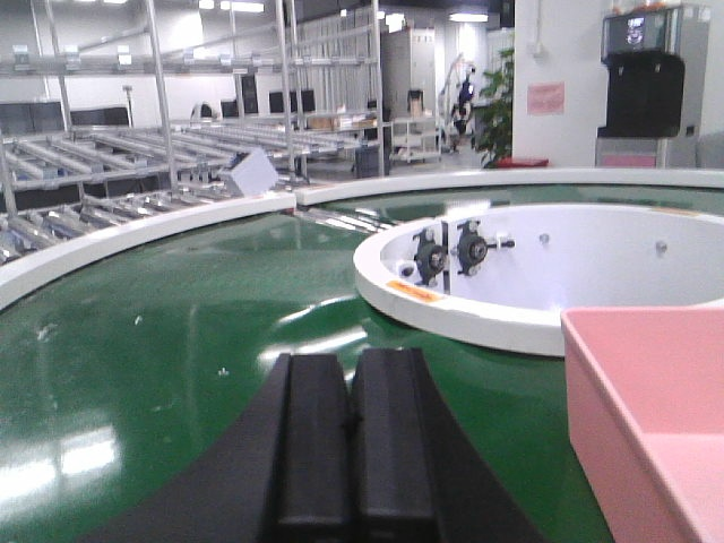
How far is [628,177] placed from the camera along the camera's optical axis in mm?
1490

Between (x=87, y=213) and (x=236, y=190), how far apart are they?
447mm

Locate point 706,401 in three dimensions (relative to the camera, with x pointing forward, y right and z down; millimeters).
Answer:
(417, 264, 114)

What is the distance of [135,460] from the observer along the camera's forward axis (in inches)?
17.11

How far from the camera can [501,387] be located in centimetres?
51.2

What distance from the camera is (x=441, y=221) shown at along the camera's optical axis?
102.4cm

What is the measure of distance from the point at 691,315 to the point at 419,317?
281mm

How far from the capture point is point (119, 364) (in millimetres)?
599

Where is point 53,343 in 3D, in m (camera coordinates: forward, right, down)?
(0.663, -0.349, 0.114)

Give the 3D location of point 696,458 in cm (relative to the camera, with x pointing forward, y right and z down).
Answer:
(39.7, 24.4, 15.0)

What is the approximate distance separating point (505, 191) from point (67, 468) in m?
1.278

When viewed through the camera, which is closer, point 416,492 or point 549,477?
point 416,492

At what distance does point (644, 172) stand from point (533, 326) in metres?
1.129

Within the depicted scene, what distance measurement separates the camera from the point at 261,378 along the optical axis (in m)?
0.557

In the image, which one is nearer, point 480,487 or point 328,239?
point 480,487

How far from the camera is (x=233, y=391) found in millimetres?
533

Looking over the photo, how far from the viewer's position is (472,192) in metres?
1.477

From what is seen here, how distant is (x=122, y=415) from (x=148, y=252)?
602mm

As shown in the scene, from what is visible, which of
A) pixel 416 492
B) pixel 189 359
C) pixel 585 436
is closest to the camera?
pixel 416 492

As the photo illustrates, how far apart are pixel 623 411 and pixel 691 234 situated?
0.781 metres

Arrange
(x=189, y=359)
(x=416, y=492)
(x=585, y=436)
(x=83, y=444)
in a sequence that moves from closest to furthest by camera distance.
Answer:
(x=416, y=492) → (x=585, y=436) → (x=83, y=444) → (x=189, y=359)

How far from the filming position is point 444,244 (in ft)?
3.359

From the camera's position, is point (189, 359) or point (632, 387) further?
point (189, 359)
